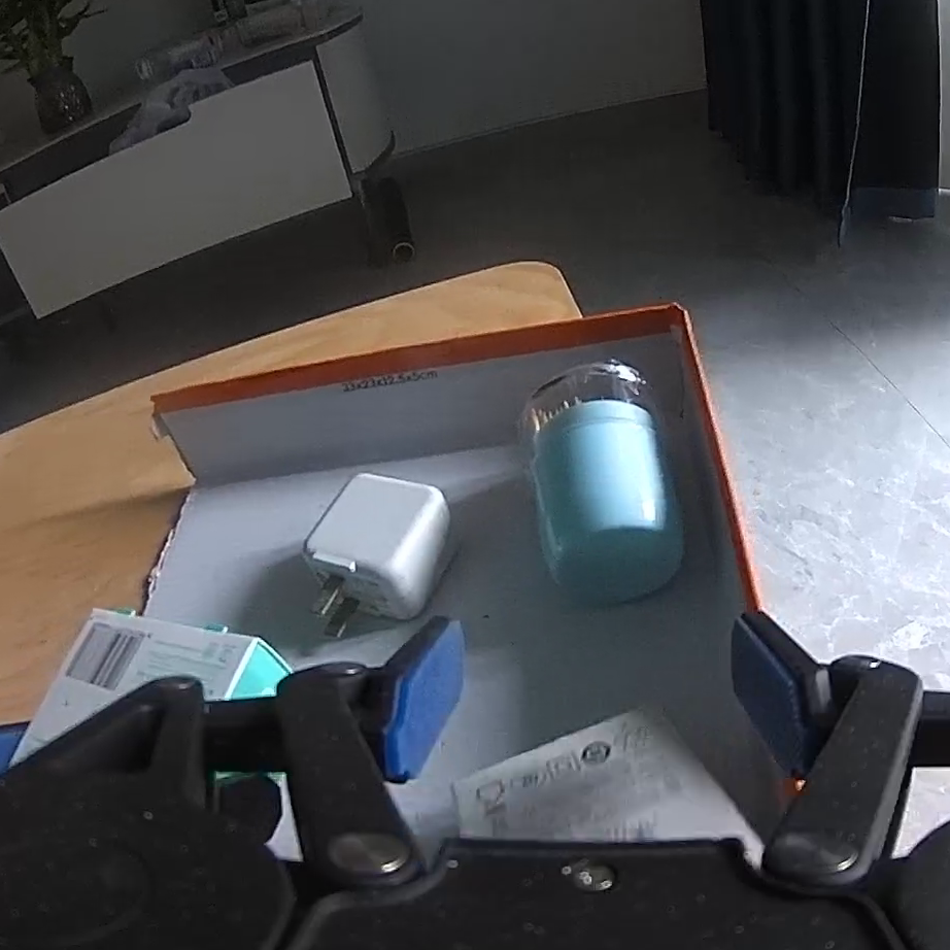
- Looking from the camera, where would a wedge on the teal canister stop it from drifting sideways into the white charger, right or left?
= left
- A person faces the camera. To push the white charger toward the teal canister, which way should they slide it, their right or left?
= left
